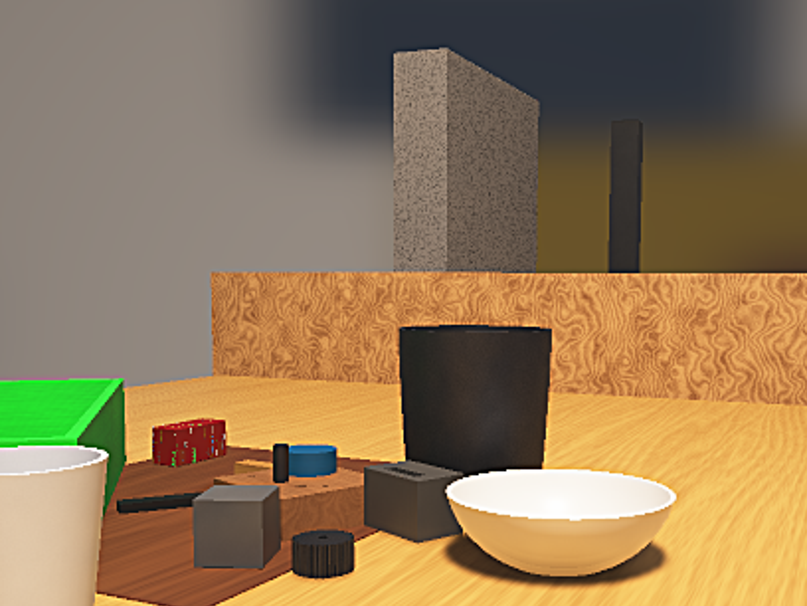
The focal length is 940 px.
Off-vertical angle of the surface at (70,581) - 7 deg
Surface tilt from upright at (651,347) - 0 deg
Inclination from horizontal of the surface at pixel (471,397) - 87 deg
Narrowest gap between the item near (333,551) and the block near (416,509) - 2.4 inches
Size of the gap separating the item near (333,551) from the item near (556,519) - 2.4 inches
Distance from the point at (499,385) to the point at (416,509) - 4.4 inches
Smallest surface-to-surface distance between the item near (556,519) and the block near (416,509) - 0.6 inches
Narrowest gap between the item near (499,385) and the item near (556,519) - 1.2 inches
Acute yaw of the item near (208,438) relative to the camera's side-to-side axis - 60 deg
